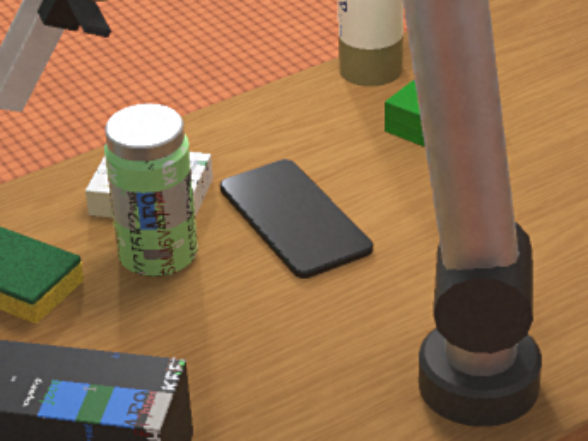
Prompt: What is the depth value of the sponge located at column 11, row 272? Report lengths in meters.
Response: 1.2

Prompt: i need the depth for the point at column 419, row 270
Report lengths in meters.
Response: 1.2

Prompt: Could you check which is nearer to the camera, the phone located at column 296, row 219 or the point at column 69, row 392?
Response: point at column 69, row 392

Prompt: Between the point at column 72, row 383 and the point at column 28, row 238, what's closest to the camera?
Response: point at column 72, row 383

